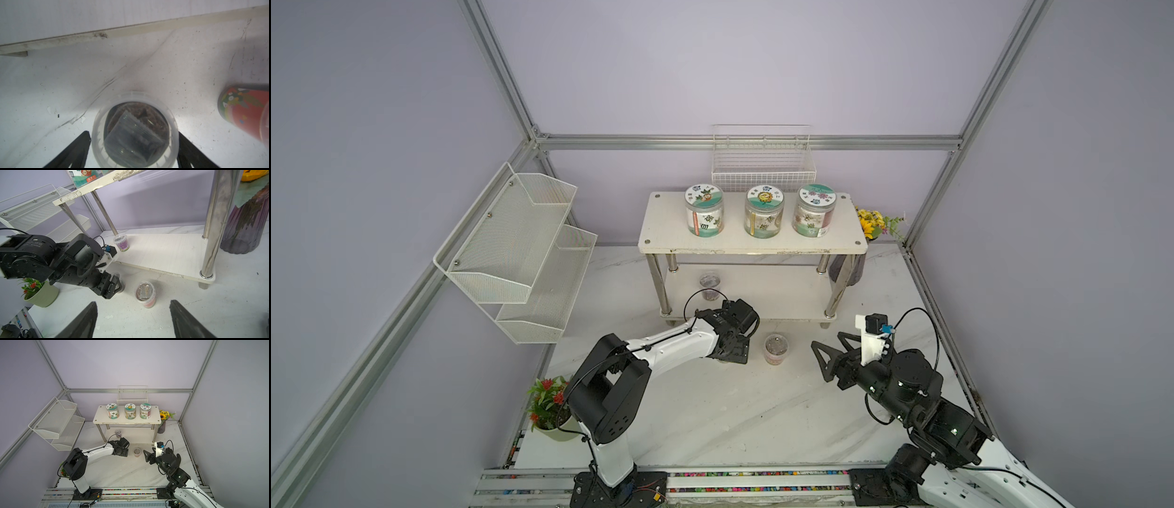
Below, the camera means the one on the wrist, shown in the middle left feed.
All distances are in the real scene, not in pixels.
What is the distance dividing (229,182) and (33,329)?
0.761 meters

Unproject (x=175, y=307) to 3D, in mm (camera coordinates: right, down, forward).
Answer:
(36, 44, 80)

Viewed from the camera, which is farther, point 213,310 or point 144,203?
point 144,203

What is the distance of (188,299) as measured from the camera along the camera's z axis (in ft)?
0.978

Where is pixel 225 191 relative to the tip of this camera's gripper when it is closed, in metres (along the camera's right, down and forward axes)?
(0.133, -0.133, 0.041)

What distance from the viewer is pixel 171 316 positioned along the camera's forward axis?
28.4 centimetres

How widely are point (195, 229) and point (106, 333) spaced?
0.586m

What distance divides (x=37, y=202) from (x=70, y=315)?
0.609 meters

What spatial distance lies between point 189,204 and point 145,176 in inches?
10.92

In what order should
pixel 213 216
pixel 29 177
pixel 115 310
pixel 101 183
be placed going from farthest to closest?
pixel 29 177, pixel 115 310, pixel 101 183, pixel 213 216

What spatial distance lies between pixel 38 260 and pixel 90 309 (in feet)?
0.539

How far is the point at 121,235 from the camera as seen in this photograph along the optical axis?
1.543 feet

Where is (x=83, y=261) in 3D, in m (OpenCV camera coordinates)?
(-0.111, 0.020, 0.210)

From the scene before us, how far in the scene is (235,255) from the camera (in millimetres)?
339

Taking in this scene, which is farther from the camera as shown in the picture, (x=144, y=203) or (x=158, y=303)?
(x=144, y=203)

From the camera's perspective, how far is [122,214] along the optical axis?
0.735m

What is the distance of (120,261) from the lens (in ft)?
1.419

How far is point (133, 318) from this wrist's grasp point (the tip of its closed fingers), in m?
0.270

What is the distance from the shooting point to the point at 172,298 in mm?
315

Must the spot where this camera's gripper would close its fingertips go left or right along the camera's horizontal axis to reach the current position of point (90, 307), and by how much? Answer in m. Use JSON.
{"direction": "left", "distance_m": 0.040}

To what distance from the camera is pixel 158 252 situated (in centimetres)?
39.1

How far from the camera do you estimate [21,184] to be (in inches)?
19.96

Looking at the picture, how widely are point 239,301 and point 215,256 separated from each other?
0.555 ft

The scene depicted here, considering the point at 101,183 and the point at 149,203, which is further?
the point at 149,203

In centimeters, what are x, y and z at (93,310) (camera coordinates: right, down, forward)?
(-3.8, 5.2, 9.0)

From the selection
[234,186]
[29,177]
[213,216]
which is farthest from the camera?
[29,177]

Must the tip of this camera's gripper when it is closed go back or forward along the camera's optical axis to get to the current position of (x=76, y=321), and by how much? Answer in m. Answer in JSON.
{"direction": "back", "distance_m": 0.024}
